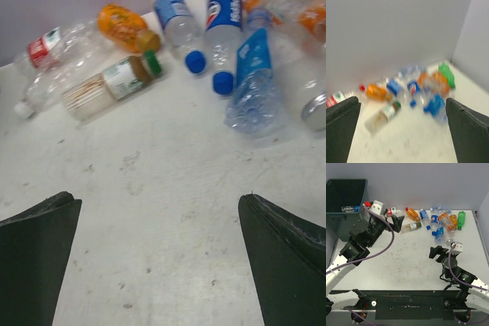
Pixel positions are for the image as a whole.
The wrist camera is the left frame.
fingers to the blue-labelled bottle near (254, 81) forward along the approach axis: 21cm
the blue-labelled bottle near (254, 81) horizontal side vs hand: right
